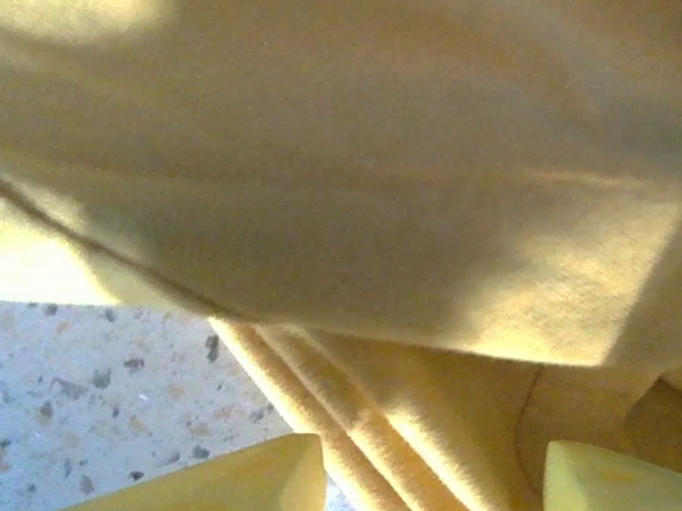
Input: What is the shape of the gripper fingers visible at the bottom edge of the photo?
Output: Tapered and wedge-like
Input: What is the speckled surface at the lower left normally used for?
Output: Supporting objects placed on it
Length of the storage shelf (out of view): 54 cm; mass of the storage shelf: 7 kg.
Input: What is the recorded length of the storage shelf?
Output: The recorded length of the storage shelf is 54 cm.
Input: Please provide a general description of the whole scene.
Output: A yellow piece of fabric with folds and seams fills most of the view, lit by patches of bright light and shadow. A pale, speckled surface is visible at the lower left. Two yellowish gripper fingers extend into the view along the bottom edge.
